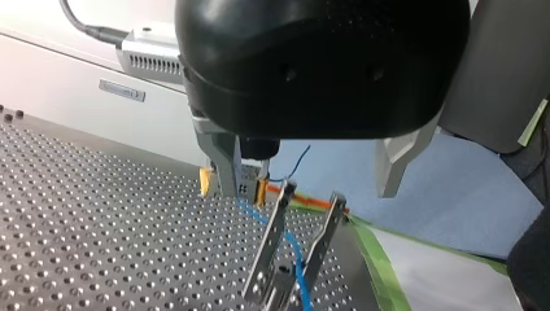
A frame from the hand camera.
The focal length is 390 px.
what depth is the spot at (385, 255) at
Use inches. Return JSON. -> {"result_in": 22.3}
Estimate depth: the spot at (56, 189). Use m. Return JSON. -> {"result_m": 0.432}
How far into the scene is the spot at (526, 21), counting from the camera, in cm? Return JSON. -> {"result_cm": 107.2}
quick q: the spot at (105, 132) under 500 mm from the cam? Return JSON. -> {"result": false}
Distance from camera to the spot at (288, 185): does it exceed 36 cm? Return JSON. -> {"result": false}
